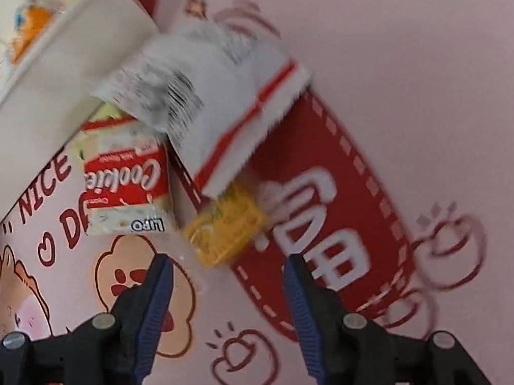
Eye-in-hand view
The wider of the red-and-white snack packet located at (213, 86) and the small yellow packet located at (233, 219) in real life is the red-and-white snack packet.
Along the image's vertical axis, the red-and-white snack packet located at (213, 86) is displaced from the small yellow packet located at (233, 219) in this direction: up.
